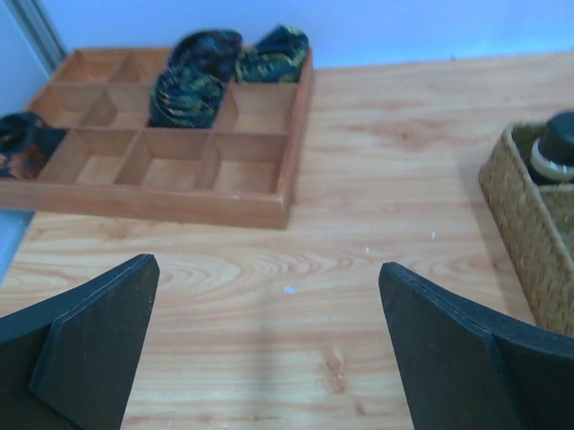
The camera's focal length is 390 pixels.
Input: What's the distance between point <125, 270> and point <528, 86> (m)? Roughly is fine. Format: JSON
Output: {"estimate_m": 0.55}
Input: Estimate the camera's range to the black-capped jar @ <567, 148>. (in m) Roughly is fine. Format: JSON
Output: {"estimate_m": 0.30}
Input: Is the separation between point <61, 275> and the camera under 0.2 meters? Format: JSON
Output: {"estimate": false}
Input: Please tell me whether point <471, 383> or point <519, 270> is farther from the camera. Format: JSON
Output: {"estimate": "point <519, 270>"}
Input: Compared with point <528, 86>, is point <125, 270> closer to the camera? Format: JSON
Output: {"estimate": true}
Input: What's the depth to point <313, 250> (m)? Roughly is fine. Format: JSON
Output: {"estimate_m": 0.37}
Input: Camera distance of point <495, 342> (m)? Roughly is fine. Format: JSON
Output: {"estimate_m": 0.08}
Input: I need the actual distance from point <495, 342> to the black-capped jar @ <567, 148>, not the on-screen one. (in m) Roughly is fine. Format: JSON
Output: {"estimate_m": 0.29}
